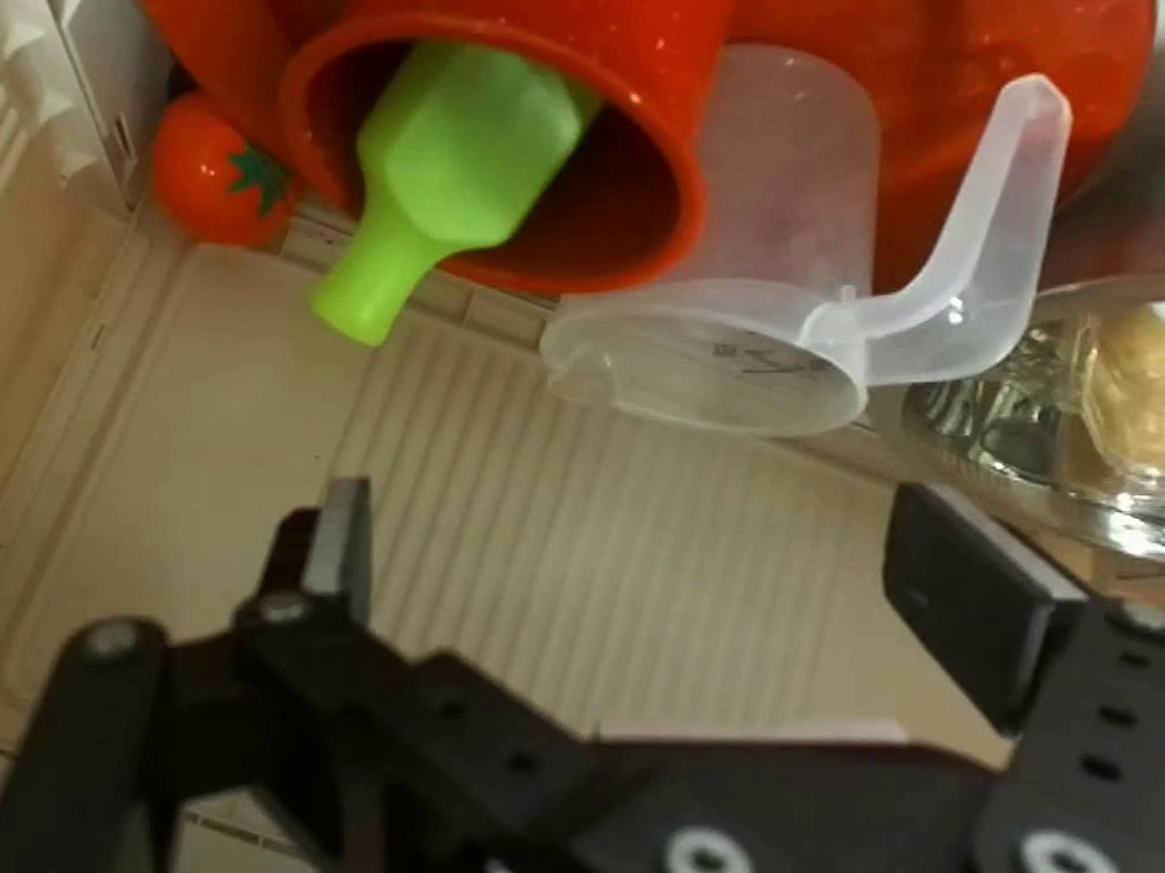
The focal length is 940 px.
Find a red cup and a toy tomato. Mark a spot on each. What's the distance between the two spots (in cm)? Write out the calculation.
Red cup: pixel (583, 17), depth ~ 15.4 cm
Toy tomato: pixel (222, 174), depth ~ 34.1 cm
Difference across the image ~ 10.7 cm
Depth difference = 34.1 - 15.4 = 18.7 cm
Straight-line distance = sqrt(difference across the image**2 + depth difference**2) = sqrt(10.7**2 + 18.7**2) = 21.5 cm
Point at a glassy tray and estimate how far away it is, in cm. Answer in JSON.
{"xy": [1111, 414], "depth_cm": 23.4}
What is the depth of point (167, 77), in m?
0.34
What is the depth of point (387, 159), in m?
0.20
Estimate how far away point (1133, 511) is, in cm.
25.2
